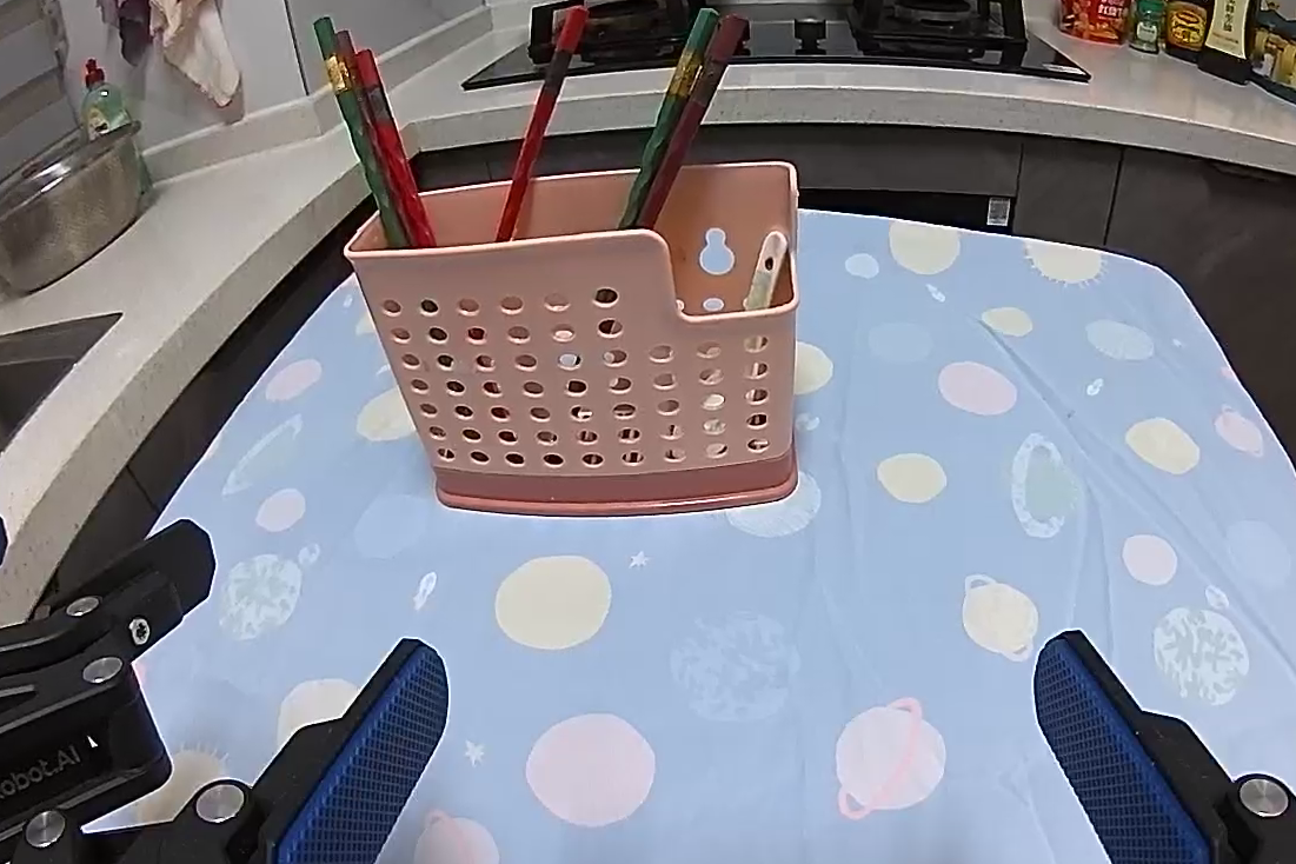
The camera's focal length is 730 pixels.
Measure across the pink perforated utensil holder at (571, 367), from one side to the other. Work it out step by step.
Actual span ~ 15.7 cm
Edges: (568, 176), (592, 514)
Span in pixels = sqrt((592 - 568)**2 + (514 - 176)**2) = 339 px
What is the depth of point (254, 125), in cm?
68.9
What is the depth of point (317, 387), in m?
0.43
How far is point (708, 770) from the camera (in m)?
0.25
